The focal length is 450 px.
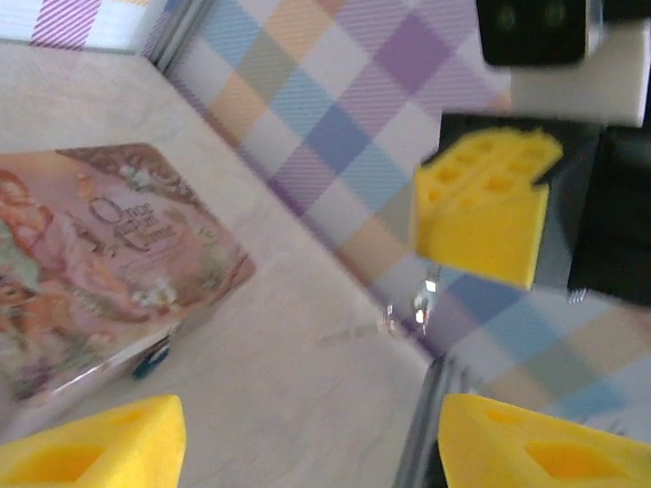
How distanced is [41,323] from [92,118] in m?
0.385

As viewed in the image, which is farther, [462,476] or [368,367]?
[368,367]

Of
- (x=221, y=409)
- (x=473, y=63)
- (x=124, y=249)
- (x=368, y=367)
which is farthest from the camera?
(x=473, y=63)

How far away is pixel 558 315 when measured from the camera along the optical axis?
0.715 meters

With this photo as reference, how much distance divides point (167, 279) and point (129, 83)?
0.454 metres

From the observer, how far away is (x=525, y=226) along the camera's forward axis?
0.463ft

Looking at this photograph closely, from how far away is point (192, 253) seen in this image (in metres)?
0.392

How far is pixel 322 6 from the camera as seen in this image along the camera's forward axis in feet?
2.318

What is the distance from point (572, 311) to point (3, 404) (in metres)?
0.733

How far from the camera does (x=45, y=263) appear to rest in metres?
0.289

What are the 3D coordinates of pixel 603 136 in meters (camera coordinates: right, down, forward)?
(0.103, -0.040, 0.169)

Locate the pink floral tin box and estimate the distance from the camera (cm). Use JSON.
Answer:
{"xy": [87, 259], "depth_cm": 31.4}

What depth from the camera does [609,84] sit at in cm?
17.6

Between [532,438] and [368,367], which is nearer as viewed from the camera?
[532,438]

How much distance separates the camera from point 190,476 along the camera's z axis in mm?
350

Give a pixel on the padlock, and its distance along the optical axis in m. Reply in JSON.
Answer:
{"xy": [152, 359], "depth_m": 0.348}

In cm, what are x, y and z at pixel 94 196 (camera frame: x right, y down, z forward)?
(-18.9, -3.9, 35.7)

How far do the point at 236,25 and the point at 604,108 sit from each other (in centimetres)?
71.6

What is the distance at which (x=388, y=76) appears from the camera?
2.306ft
